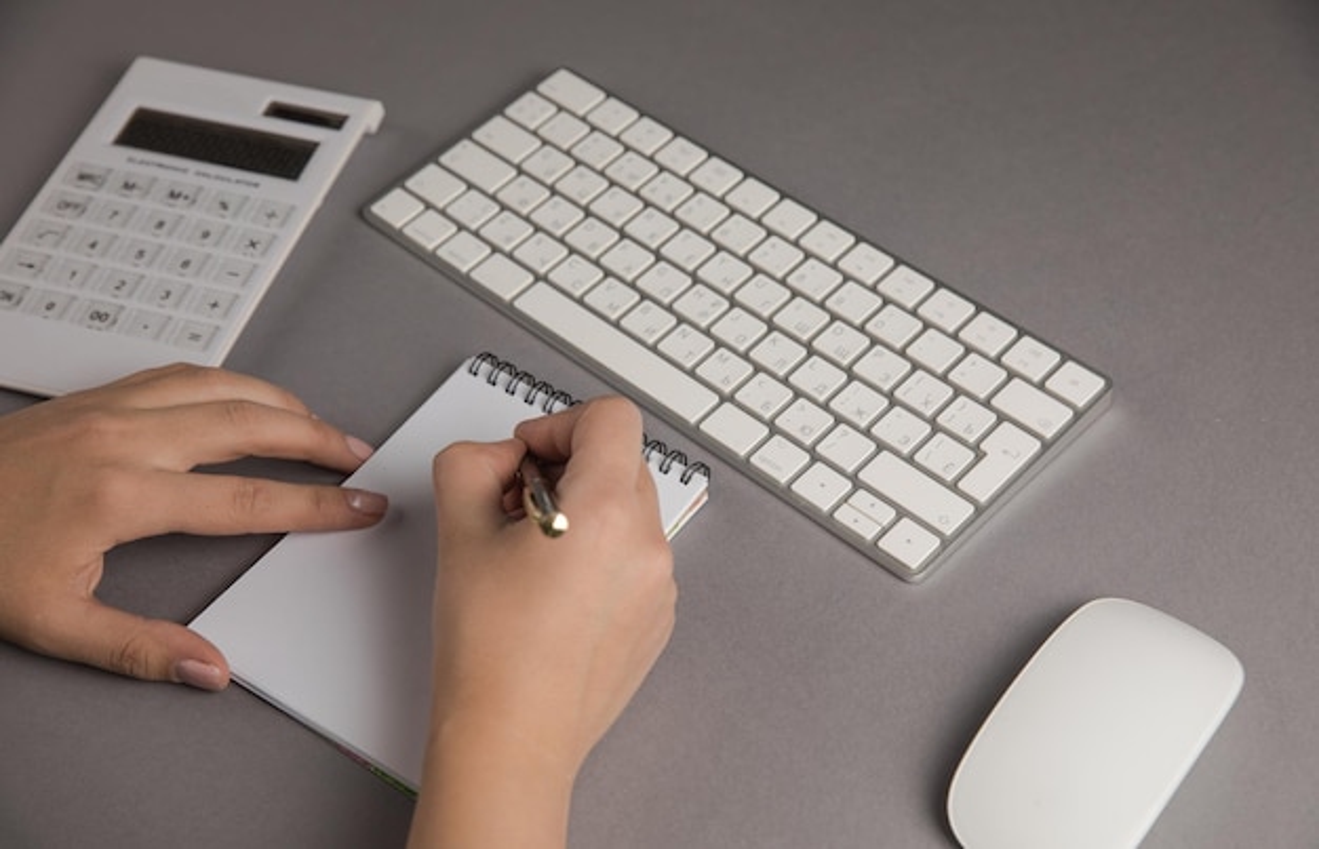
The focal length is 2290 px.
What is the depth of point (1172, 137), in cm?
86.4
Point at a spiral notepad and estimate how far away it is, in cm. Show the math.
Pixel: (382, 578)
Endpoints: (268, 700), (563, 392)
Span in the image = sqrt((563 - 268)**2 + (700 - 392)**2) = 426 px
Actual span ~ 13.6 cm
Distance from the camera = focal length * actual span / span in the image = 2290 * 13.6 / 426 = 73.1 cm
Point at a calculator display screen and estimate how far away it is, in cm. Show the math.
Pixel: (218, 144)
Endpoints: (125, 127), (310, 159)
Span in the image = sqrt((310 - 125)**2 + (159 - 127)**2) = 188 px
Actual span ~ 7.2 cm
Distance from the camera = focal length * actual span / span in the image = 2290 * 7.2 / 188 = 87.7 cm
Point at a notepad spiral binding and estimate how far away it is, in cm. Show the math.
Pixel: (565, 401)
Endpoints: (473, 359), (709, 479)
Span in the image = sqrt((709 - 473)**2 + (479 - 359)**2) = 265 px
Actual span ~ 9.0 cm
Distance from the camera = focal length * actual span / span in the image = 2290 * 9.0 / 265 = 77.8 cm
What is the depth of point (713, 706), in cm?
70.8
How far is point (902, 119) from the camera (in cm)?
88.2
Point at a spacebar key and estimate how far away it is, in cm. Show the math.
Pixel: (616, 350)
Endpoints: (523, 293), (709, 409)
Span in the image = sqrt((709 - 523)**2 + (409 - 293)**2) = 219 px
Actual span ~ 7.6 cm
Distance from the camera = focal length * actual span / span in the image = 2290 * 7.6 / 219 = 79.5 cm
